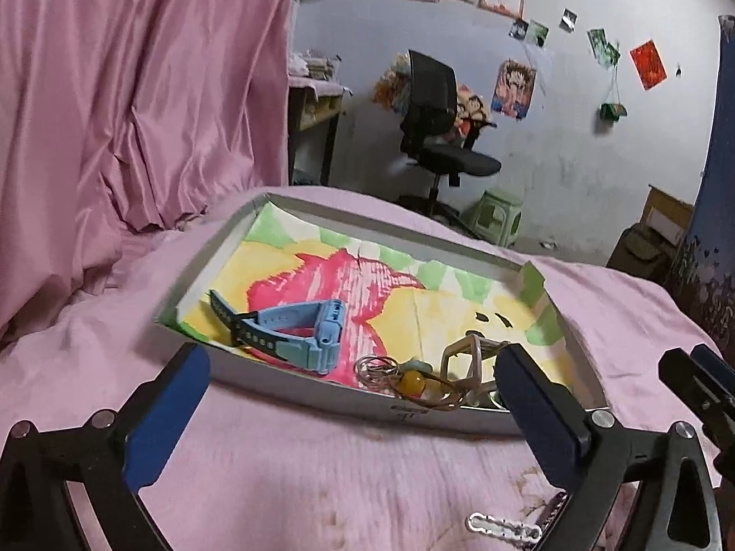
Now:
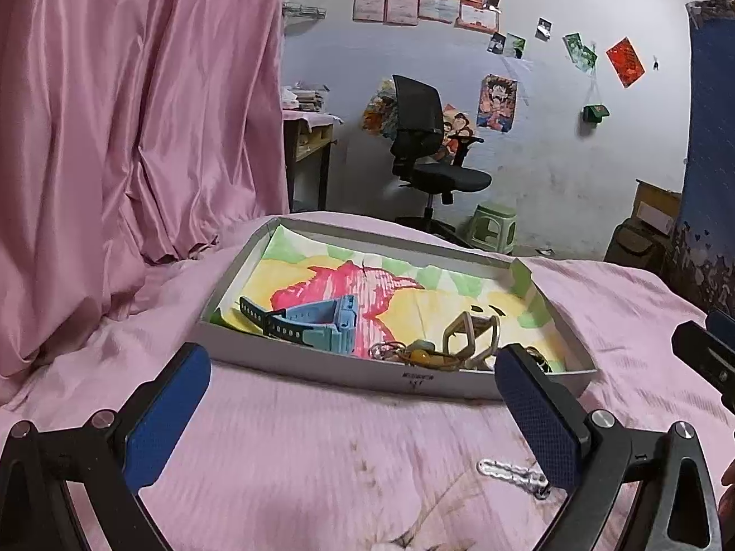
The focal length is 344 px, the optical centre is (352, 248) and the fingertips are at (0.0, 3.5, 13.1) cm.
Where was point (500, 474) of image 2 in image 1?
[490, 530]
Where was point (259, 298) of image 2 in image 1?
[232, 292]
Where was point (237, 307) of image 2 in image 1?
[207, 300]
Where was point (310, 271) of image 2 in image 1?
[296, 258]
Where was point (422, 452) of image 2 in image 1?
[404, 502]
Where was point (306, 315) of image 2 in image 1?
[284, 319]
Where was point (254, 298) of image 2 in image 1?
[226, 293]
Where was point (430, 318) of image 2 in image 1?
[429, 324]
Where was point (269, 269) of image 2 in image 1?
[251, 253]
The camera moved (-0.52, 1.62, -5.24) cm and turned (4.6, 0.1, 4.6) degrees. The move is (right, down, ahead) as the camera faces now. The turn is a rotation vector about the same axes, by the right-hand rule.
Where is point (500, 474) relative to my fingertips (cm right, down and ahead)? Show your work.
In image 1: (490, 530)
Lens distortion: too large to triangulate
Estimated depth ≈ 17.3 cm
Right of the camera ≈ 9.6 cm
Down from the camera ≈ 14.7 cm
Offset = (right, down, depth) - fingertips = (9.6, 14.7, 17.3) - (0.0, 3.5, 13.1) = (9.6, 11.2, 4.2) cm
Between the fingers? no
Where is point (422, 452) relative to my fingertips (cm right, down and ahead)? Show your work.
In image 1: (404, 502)
Lens distortion: too large to triangulate
Estimated depth ≈ 19.0 cm
Right of the camera ≈ 4.5 cm
Down from the camera ≈ 13.1 cm
Offset = (right, down, depth) - fingertips = (4.5, 13.1, 19.0) - (0.0, 3.5, 13.1) = (4.5, 9.6, 5.9) cm
Between the fingers? no
